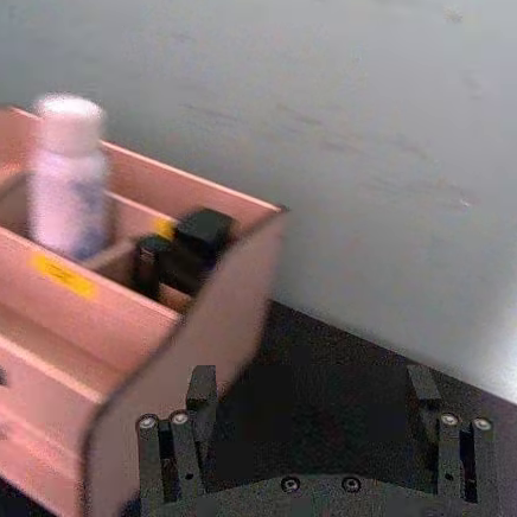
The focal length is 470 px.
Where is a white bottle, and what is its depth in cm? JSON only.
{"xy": [70, 180], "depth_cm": 27.9}
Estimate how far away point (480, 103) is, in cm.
35.6
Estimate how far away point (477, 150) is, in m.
0.369
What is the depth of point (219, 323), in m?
0.298
